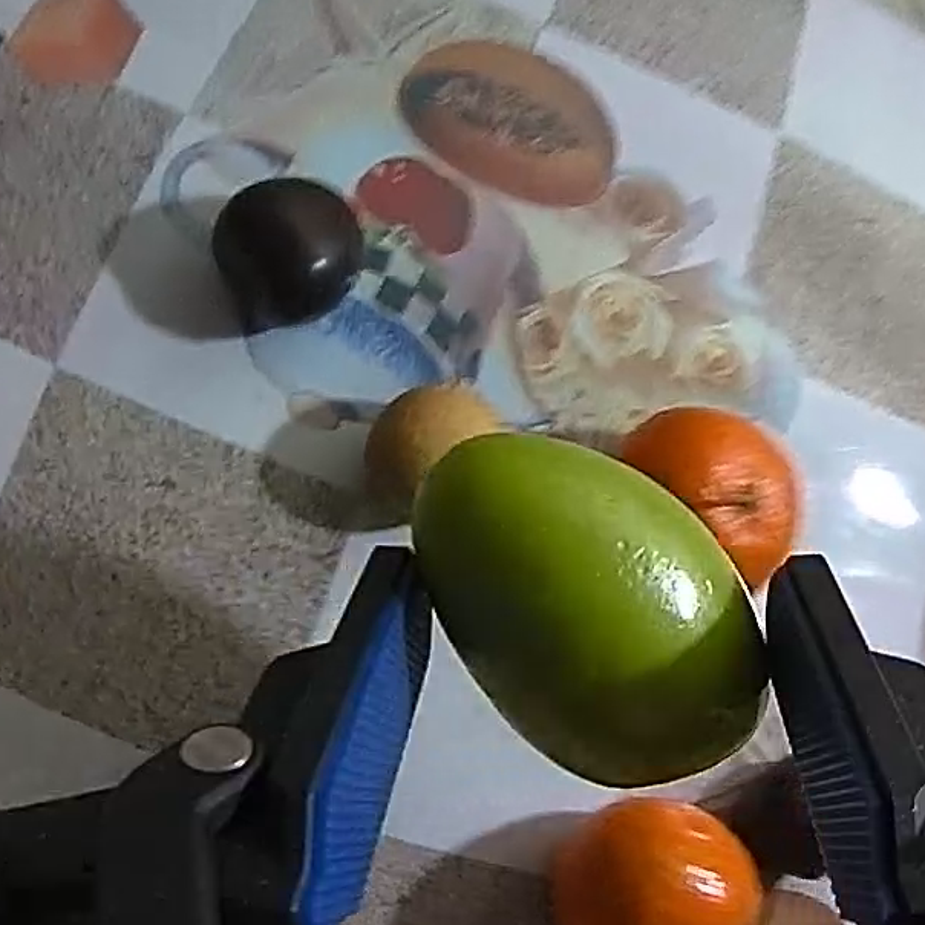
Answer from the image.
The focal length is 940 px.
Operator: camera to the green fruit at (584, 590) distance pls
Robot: Around 10.8 cm.
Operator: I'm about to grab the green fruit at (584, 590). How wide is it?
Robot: Something like 3.5 cm.
